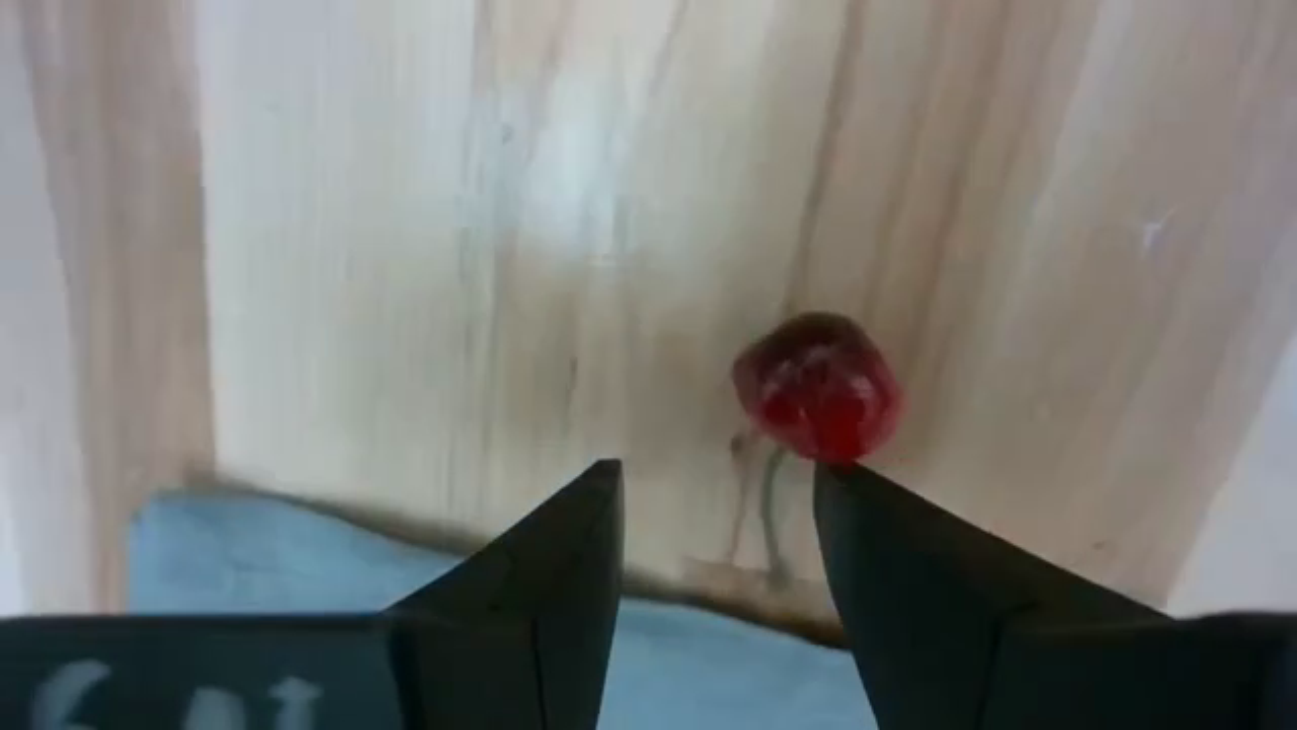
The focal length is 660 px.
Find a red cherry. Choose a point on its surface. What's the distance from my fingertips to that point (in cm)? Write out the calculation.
Where the fingertips would meet: pixel (716, 486), depth ≈ 11.0 cm
Red cherry: pixel (817, 388), depth ≈ 9.9 cm
Ahead = object depth - fingertip depth = 9.9 - 11.0 = -1.1 cm
Right of the fingertips ≈ 1.4 cm
Down from the fingertips ≈ -1.6 cm
Straight-line distance = sqrt(ahead^2 + right^2 + down^2) = sqrt((-1.1)^2 + 1.4^2 + (-1.6)^2) = 2.4 cm
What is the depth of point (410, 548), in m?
0.125
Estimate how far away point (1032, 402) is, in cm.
10.7
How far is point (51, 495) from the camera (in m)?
0.132
